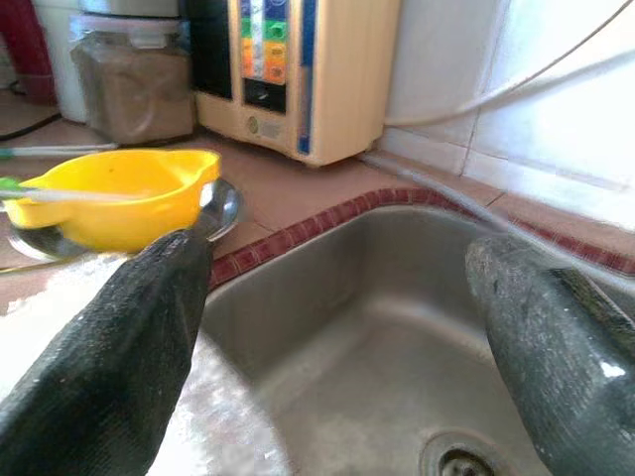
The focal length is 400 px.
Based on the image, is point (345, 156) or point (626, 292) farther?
point (345, 156)

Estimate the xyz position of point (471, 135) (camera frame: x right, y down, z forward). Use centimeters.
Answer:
(18.2, -11.4, 46.8)

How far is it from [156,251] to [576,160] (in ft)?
1.48

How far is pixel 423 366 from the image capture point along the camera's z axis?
0.43 meters

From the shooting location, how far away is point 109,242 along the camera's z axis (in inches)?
10.49

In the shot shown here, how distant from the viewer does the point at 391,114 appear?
20.78 inches

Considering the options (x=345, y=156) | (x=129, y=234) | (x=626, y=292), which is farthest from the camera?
(x=345, y=156)

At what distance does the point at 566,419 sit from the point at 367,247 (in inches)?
14.78

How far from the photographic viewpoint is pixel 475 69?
0.44 meters

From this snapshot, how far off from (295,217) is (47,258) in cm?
19.7

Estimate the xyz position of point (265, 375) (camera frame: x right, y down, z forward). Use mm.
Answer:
(-52, 140, 387)

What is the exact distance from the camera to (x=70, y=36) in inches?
20.06

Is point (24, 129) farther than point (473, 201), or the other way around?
point (24, 129)

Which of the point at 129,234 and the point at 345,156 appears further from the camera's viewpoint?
the point at 345,156

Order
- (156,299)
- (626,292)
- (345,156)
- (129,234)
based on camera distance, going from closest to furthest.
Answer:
(156,299) < (129,234) < (626,292) < (345,156)

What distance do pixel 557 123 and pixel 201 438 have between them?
1.429 feet

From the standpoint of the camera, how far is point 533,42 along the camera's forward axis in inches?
15.72

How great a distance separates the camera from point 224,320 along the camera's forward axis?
12.30 inches

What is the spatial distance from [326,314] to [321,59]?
261 millimetres

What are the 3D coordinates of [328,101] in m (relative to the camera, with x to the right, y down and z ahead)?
(0.011, -0.133, 0.404)

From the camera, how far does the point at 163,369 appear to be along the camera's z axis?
2.69 inches

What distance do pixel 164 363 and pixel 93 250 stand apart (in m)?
0.24

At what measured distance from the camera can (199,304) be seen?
3.49 inches
